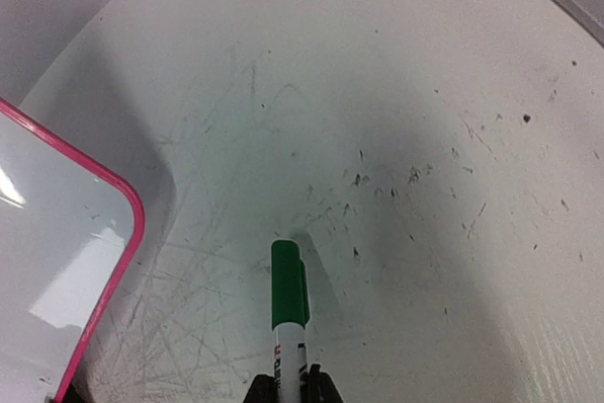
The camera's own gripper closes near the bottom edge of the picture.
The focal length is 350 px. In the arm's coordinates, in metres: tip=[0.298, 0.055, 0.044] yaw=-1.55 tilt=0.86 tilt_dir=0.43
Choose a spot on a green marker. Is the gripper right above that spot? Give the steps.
Green marker: pixel (288, 298)
Spot straight below the gripper: (298, 389)
Offset right in the image ≈ -0.007 m
Offset up in the image ≈ 0.029 m
Image right, in the arm's axes = (cos(yaw), sin(yaw)) = (cos(-1.55), sin(-1.55)) = (0.021, -1.000)
Image up, in the arm's axes = (-sin(yaw), cos(yaw)) = (1.000, 0.021)
Move = offset right · image right + offset up · image up = -0.007 · (0.021, -1.000) + 0.029 · (1.000, 0.021) = (0.029, 0.008) m
Goal = tip + move = (0.298, 0.055) + (0.029, 0.008) = (0.327, 0.063) m
Length of the move = √(0.029² + 0.008²) = 0.030 m
Lined up (within 0.02 m)? 0.030 ≥ 0.02, so no
